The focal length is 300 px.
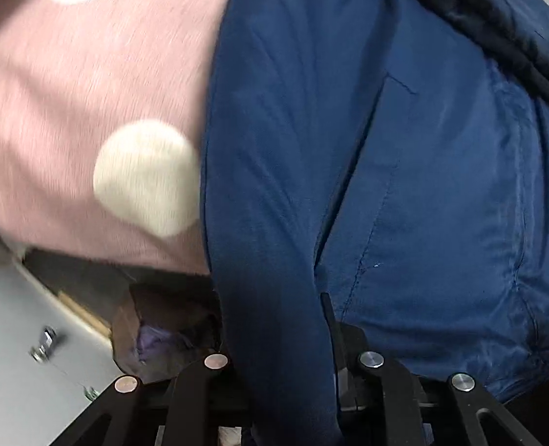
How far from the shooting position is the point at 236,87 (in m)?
0.104

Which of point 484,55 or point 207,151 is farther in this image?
point 484,55

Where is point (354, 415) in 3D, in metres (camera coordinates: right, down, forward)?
(0.019, 0.047, 0.061)

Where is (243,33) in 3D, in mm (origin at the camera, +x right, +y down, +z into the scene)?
(-14, -80, 110)

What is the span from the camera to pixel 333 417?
62 mm

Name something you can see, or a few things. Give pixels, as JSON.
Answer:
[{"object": "navy blue padded jacket", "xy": [442, 191]}]

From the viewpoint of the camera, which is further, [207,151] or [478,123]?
[478,123]

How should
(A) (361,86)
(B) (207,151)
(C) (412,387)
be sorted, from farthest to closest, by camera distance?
(A) (361,86), (B) (207,151), (C) (412,387)

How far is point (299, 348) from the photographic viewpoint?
7.2 cm

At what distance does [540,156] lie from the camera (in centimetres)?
21.8

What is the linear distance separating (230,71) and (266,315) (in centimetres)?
9.0

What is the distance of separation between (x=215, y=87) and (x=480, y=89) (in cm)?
21.3

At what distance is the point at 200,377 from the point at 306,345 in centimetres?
2.9

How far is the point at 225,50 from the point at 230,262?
0.283 ft

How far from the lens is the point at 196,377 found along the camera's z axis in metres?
0.070

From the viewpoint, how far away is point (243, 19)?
11.1 cm

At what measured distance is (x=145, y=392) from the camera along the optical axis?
6.7cm

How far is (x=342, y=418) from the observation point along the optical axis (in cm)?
6.2
